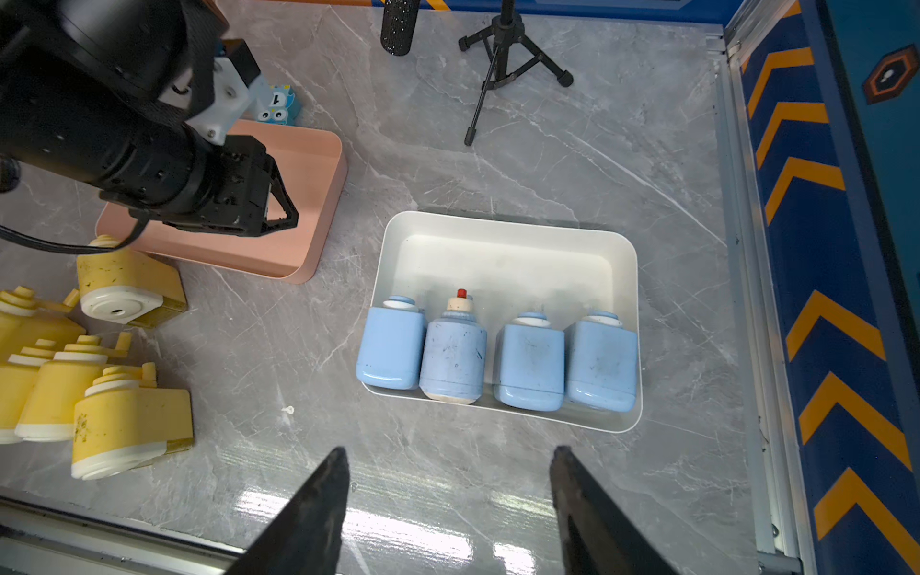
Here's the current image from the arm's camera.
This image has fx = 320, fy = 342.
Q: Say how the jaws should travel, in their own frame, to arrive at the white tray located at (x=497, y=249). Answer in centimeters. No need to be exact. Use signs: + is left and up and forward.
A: -5, -5, 30
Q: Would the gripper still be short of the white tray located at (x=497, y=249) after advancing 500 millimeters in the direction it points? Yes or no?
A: No.
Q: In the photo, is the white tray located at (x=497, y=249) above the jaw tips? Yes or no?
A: Yes.
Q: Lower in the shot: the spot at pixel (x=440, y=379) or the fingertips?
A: The fingertips.
